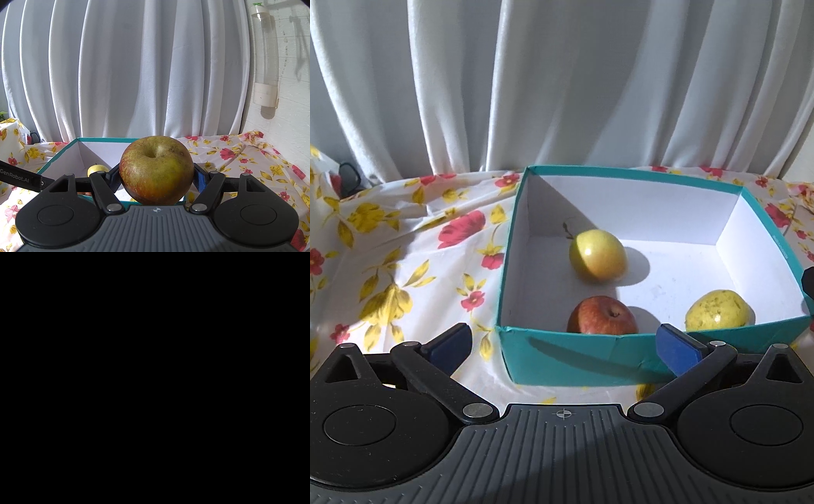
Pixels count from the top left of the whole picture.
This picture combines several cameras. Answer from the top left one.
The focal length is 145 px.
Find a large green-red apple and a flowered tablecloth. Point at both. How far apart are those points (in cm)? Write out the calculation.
Large green-red apple: pixel (156, 171), depth ≈ 9.6 cm
Flowered tablecloth: pixel (242, 161), depth ≈ 43.5 cm
Offset in the image plane ≈ 31.0 cm
Depth offset = 43.5 - 9.6 = 33.9 cm
Total distance = √(offset in the image plane² + depth offset²) = √(31.0² + 33.9²) = 45.9 cm
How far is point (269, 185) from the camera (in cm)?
30.3
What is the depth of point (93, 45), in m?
0.404
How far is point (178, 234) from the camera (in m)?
0.041
